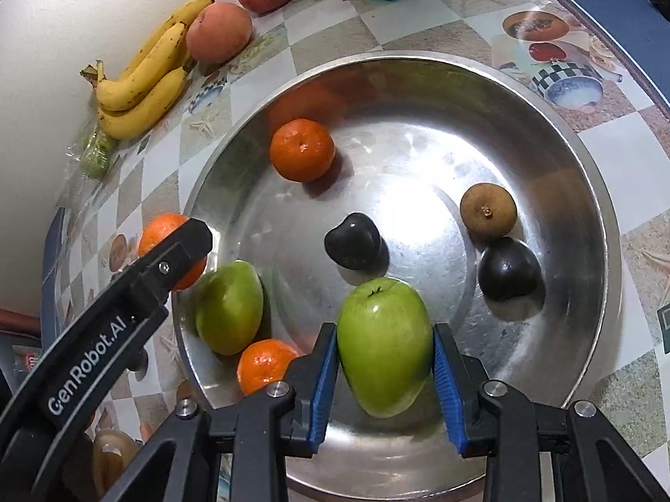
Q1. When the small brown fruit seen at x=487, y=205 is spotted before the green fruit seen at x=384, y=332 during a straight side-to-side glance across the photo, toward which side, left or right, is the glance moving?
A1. left

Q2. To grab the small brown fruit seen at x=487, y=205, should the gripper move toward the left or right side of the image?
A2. right

